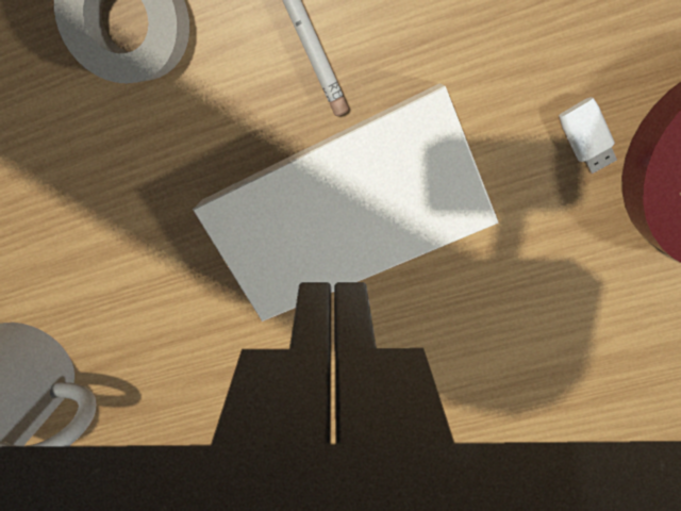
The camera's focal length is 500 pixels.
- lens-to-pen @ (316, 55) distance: 255 millimetres.
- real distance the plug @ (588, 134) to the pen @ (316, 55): 149 millimetres.
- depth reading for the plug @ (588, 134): 264 millimetres.
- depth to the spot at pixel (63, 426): 370 millimetres.
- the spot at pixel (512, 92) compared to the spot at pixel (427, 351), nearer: The spot at pixel (512, 92).
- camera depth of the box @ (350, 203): 272 millimetres.
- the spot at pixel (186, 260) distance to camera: 313 millimetres.
